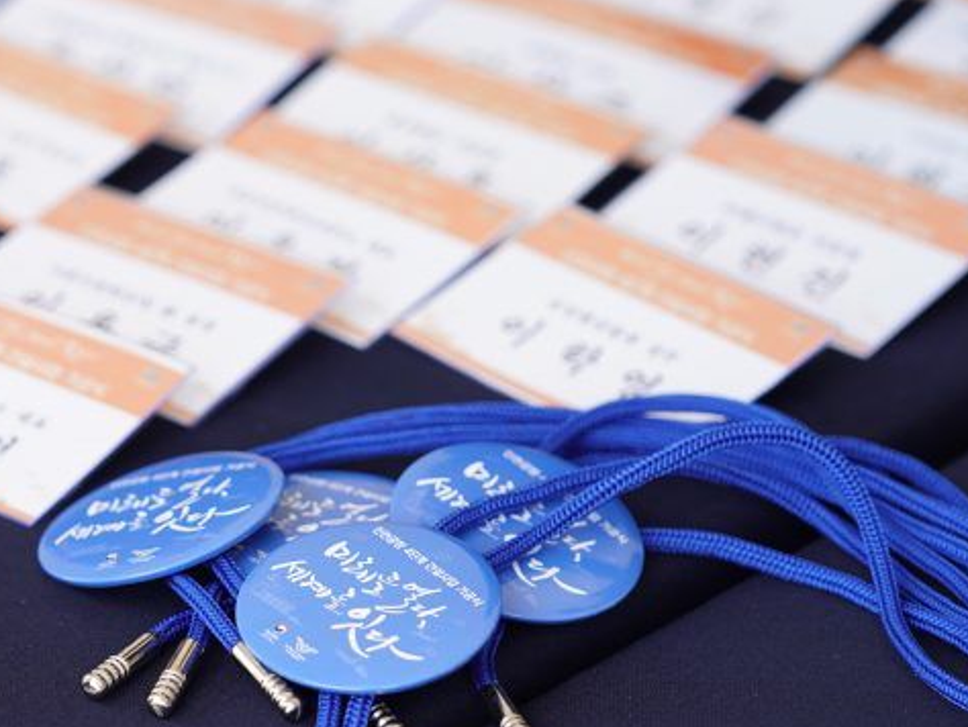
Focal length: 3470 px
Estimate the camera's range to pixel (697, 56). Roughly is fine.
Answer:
988 mm
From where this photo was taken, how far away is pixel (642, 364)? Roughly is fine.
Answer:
870 mm
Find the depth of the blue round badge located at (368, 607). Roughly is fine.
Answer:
771 mm
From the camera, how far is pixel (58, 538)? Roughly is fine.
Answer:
815 mm
